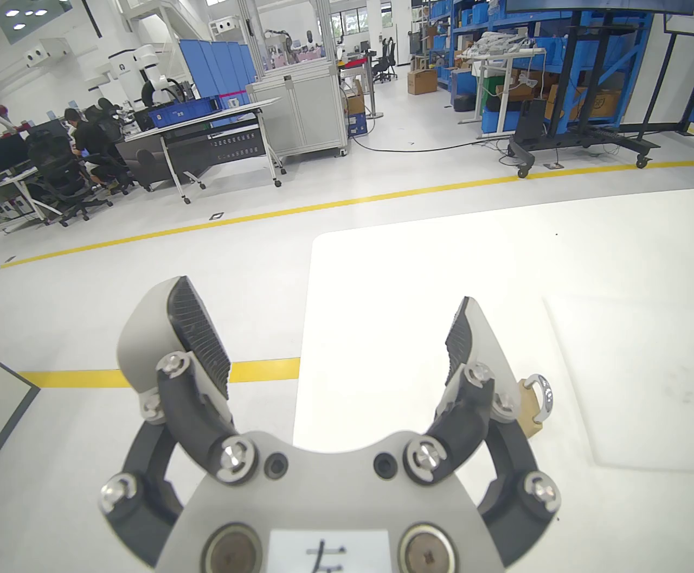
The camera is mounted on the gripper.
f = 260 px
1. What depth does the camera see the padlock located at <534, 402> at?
0.7 ft
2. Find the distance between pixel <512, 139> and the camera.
6.8 ft
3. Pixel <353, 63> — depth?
12.4 ft
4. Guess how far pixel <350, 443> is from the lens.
0.8 ft
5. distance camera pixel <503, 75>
8.6 ft
